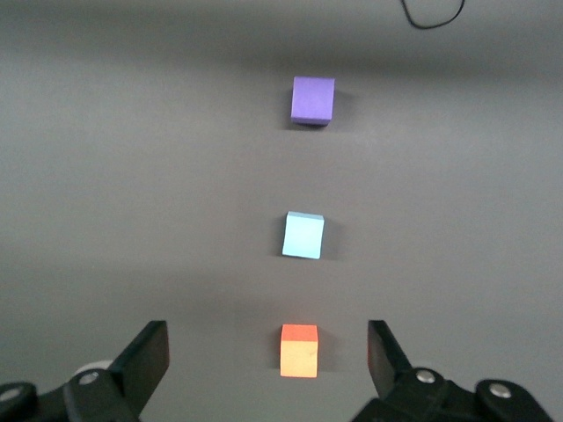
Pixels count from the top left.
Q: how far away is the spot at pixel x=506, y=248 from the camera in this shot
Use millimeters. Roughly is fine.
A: Roughly 578 millimeters.
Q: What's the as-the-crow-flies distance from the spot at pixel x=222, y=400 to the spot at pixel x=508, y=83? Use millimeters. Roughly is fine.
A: I get 746 millimeters.
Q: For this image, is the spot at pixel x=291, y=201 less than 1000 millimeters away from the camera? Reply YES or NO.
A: YES
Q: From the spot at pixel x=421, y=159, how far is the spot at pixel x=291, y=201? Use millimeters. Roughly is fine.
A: Best guess: 230 millimeters.
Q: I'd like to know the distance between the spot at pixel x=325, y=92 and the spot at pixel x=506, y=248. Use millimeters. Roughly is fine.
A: Estimated: 406 millimeters.
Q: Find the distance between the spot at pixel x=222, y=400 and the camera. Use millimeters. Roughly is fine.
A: Depth: 631 millimeters.
